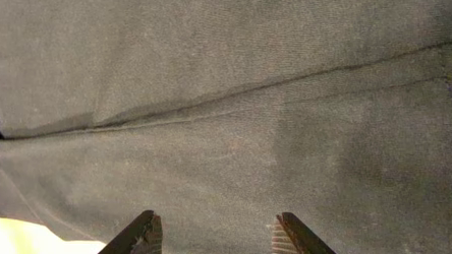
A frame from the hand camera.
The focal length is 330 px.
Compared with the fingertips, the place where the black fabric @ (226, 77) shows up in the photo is higher.
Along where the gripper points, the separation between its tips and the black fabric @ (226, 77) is 8 centimetres.
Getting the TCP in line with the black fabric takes 0 centimetres to the right and 2 centimetres up.
